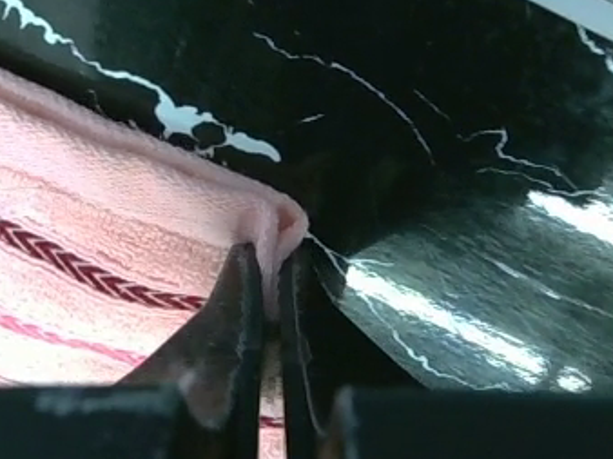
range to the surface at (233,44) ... 12.5 cm
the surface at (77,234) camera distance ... 15.8 cm
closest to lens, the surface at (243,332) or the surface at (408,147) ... the surface at (243,332)
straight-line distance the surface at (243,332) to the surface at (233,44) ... 5.5 cm
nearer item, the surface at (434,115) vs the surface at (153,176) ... the surface at (434,115)
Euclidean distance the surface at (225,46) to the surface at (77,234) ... 6.0 cm
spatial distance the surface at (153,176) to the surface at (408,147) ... 5.2 cm
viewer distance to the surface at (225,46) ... 12.6 cm
